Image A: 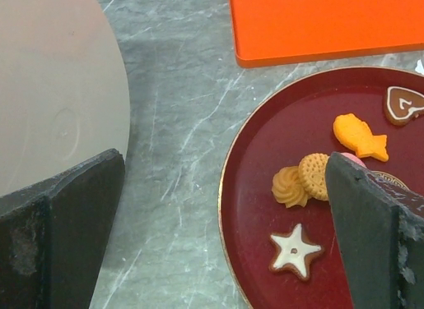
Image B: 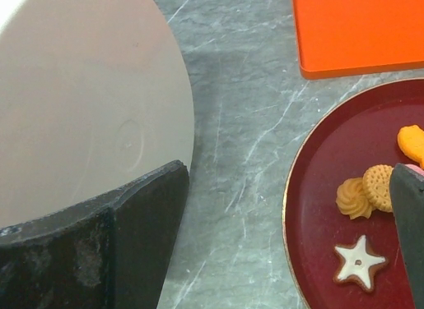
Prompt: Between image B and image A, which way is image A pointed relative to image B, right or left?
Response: right

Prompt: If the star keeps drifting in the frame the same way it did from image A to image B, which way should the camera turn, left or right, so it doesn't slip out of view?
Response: right

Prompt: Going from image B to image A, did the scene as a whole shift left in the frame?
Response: yes

